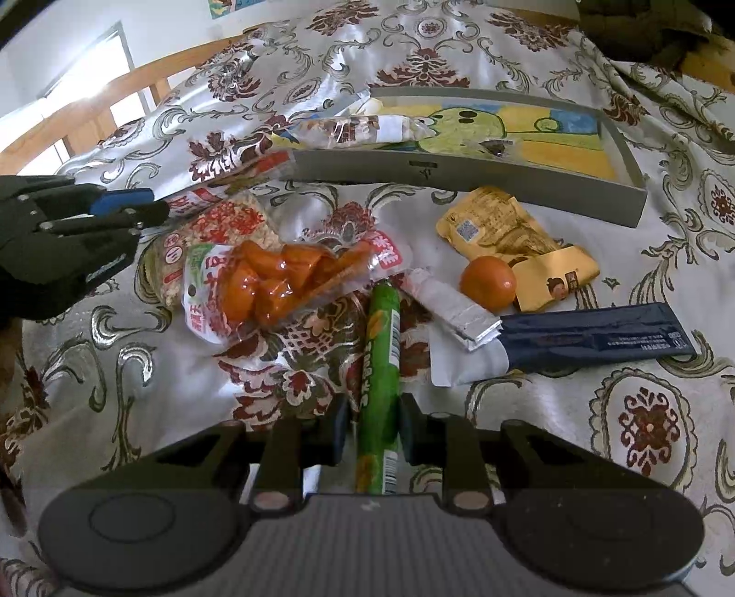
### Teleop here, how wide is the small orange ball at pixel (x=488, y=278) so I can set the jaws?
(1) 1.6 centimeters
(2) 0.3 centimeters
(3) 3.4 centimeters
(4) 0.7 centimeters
3

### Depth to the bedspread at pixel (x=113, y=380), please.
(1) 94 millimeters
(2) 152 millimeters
2

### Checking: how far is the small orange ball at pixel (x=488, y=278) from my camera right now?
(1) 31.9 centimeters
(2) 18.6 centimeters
2

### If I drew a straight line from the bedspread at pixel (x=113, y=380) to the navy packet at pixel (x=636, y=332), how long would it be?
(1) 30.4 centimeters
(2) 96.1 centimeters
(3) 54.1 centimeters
1

